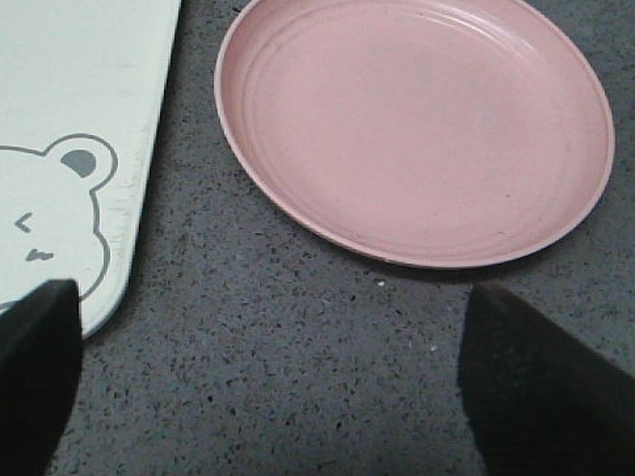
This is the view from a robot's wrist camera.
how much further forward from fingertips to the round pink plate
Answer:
23.3cm
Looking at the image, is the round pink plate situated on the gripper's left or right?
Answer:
right
